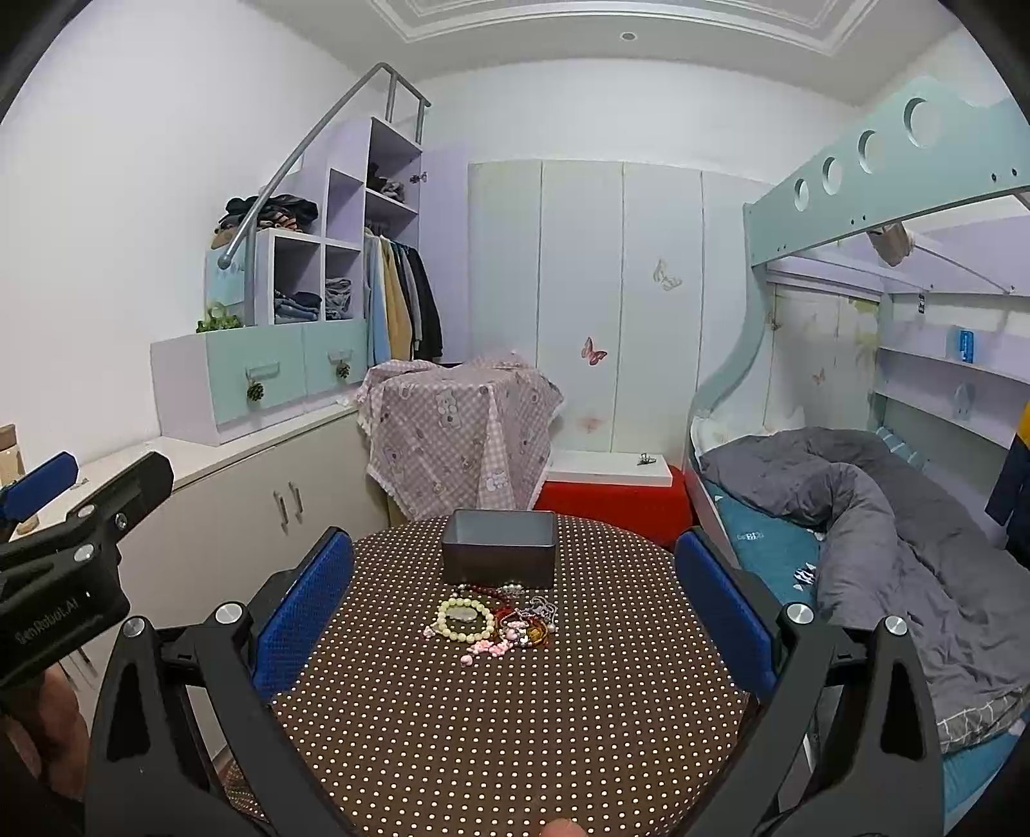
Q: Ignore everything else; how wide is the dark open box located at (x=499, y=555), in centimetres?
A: 14.0 centimetres
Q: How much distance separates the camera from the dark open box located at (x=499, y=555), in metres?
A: 0.463 metres
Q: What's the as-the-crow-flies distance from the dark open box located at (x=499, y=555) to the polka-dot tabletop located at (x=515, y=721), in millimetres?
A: 214 millimetres
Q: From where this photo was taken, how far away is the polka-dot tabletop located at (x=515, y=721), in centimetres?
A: 27.5 centimetres
